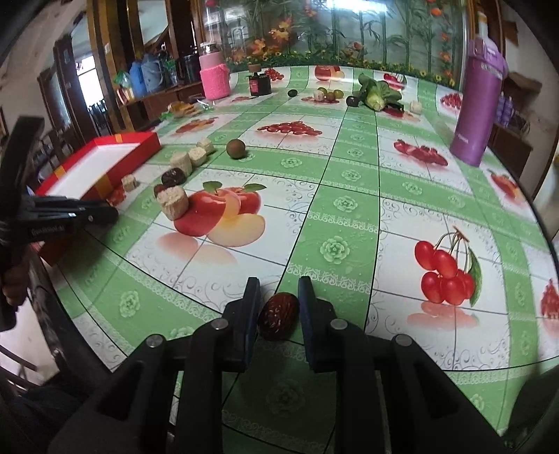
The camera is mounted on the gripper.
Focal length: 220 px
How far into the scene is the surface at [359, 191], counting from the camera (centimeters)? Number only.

18.7

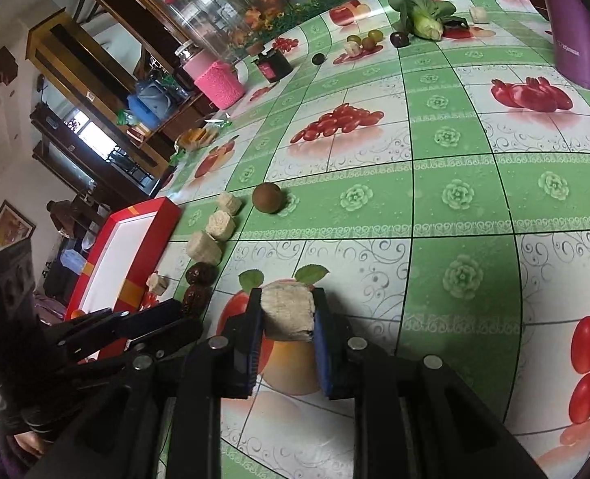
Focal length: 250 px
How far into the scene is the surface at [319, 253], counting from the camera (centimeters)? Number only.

15.0

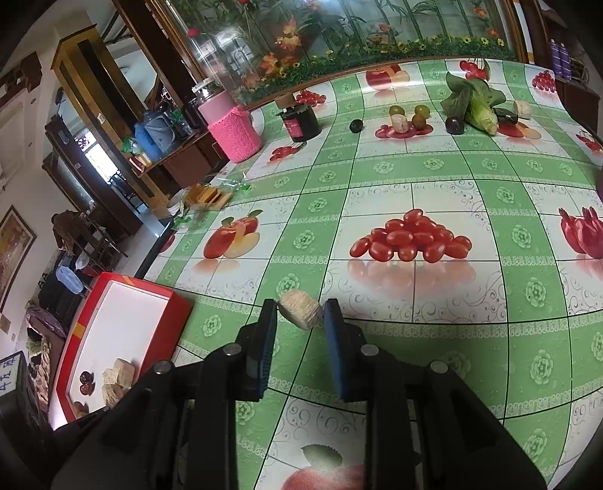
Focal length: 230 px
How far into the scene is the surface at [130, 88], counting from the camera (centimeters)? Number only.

130.7

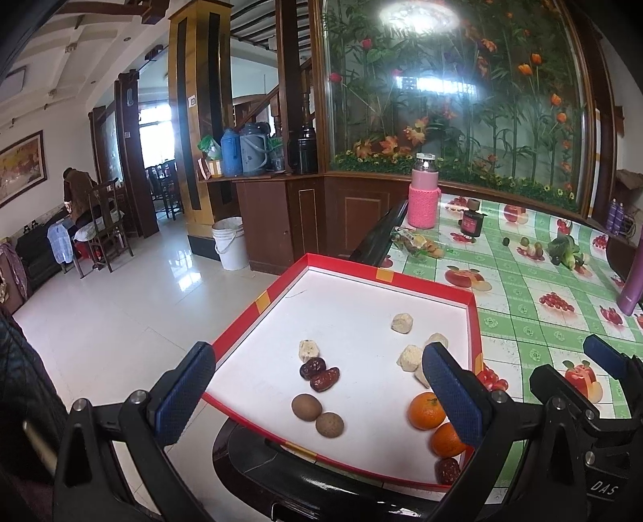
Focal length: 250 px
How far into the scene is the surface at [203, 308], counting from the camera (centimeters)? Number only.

152.2

